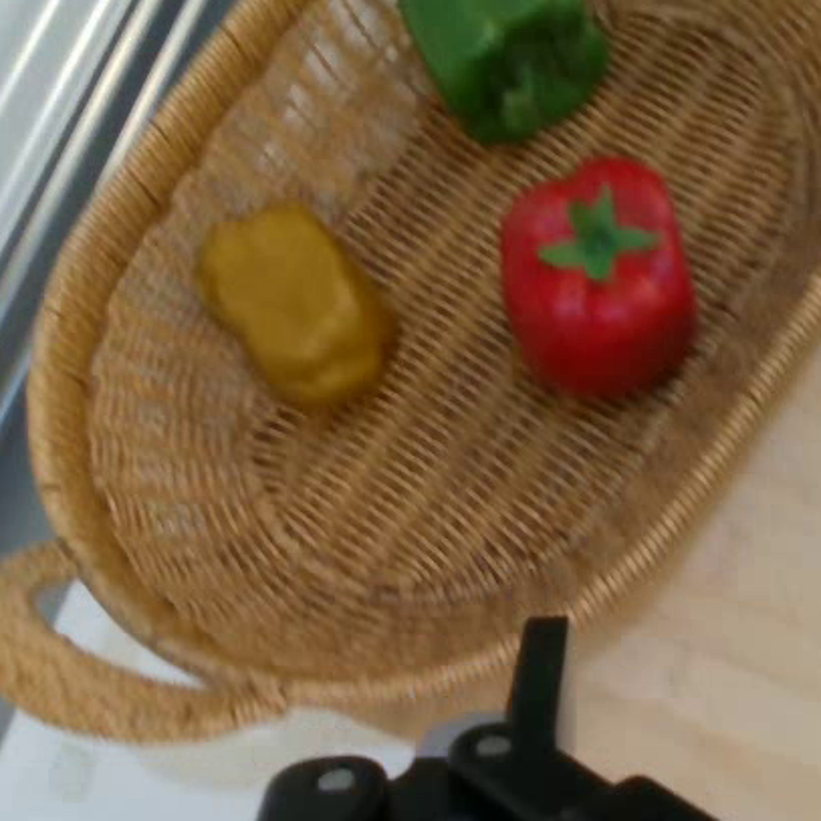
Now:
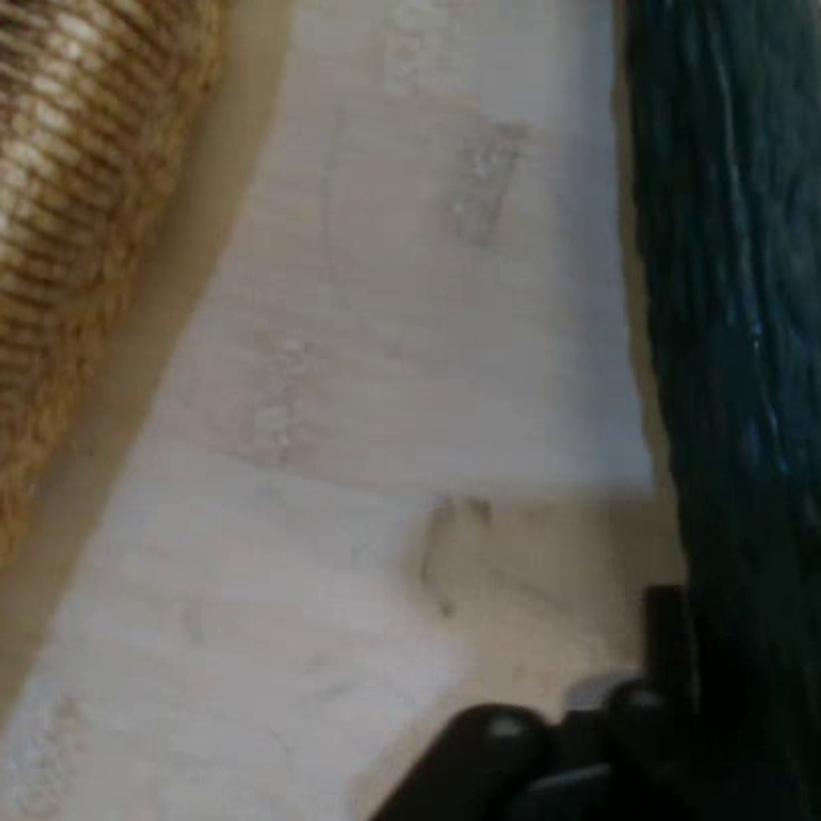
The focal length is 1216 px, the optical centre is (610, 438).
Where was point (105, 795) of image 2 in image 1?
[759, 582]
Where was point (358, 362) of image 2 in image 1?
out of view
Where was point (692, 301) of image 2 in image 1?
out of view
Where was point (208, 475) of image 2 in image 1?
out of view
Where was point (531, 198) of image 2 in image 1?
out of view
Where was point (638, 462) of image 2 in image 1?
out of view
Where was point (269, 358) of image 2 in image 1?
out of view
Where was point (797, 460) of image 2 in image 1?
out of view
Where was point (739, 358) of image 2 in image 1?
out of view
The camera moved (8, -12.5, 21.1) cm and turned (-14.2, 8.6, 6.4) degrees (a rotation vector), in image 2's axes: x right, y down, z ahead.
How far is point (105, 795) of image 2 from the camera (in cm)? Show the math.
Same point in image 1: (759, 582)
Lens distortion: small
Without the rotation = (759, 582) rotated by (14.2, -8.6, -6.4) degrees = (573, 272)
Parallax in y = 272 − 795 = -523 px
Pixels from centre = 272 − 438 = -166 px
Depth = (focal length × move down − pixels from centre × move ahead) ÷ parallax = (1216 × (-12.5) − (-166) × 21.1) ÷ (-523) = (-15200 − (-3502.6)) ÷ (-523) = -11697.4 ÷ (-523) = 22.4 cm
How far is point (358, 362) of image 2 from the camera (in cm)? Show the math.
Same point in image 1: out of view, so can't triangulate
Depth ≈ 22.7 cm
